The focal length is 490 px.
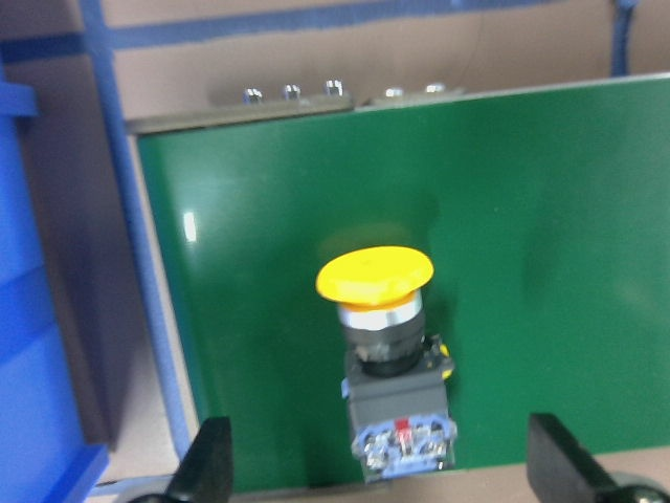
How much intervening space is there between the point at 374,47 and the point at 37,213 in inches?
7.49

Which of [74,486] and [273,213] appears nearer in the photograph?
[273,213]

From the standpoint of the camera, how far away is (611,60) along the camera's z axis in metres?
0.239

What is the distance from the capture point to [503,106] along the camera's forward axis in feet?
0.575

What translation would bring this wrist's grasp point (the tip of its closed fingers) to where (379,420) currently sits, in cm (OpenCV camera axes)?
(0.3, 0.5, 2.2)

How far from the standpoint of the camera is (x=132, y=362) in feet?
0.893

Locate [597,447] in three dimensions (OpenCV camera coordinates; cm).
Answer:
(11.1, 8.3, 20.6)

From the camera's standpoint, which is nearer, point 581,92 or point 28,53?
point 581,92

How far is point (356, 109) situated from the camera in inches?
6.92

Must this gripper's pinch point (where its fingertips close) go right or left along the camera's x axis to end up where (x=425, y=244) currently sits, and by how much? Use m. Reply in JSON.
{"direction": "right", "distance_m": 0.021}

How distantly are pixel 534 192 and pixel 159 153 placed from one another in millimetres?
139

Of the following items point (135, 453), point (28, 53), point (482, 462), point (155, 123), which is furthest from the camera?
point (135, 453)

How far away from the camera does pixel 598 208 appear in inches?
7.31

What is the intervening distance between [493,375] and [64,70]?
24.2 centimetres

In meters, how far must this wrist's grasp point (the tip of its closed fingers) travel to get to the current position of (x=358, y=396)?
0.021

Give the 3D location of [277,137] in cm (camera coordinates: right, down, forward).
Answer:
(-2.1, -4.2, 17.4)

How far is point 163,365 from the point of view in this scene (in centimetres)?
27.3

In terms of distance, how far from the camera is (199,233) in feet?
0.599

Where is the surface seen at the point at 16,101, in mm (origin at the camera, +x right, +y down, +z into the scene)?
(-147, -70, 221)

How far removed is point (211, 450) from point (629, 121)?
180mm

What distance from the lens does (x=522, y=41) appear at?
0.235 metres

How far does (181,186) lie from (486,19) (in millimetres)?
165

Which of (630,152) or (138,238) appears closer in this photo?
(630,152)

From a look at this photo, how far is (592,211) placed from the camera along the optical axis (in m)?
0.186

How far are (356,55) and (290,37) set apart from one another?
0.033 m

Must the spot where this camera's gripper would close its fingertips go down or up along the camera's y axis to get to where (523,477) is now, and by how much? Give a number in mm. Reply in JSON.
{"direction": "down", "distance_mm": 80}

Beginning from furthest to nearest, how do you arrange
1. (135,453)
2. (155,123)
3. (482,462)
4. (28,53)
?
(135,453) → (28,53) → (482,462) → (155,123)
